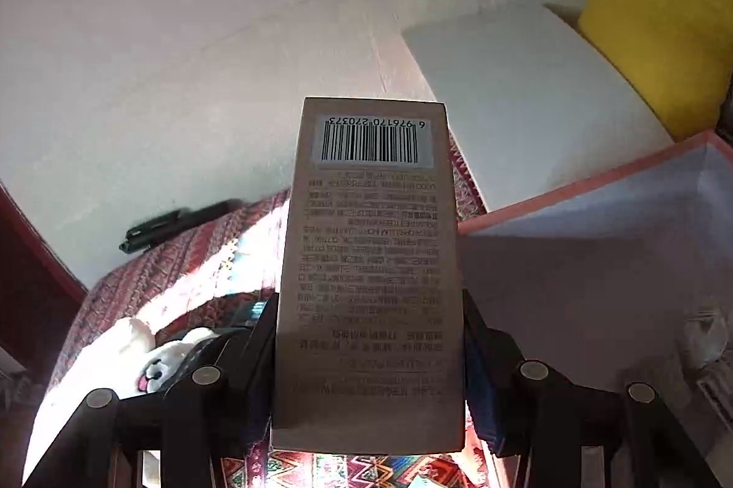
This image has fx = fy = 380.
In reality, the box near 369,341 is 5cm wide.
The nearer to the camera, of the yellow cushion near 653,41 and the box near 369,341, is the box.
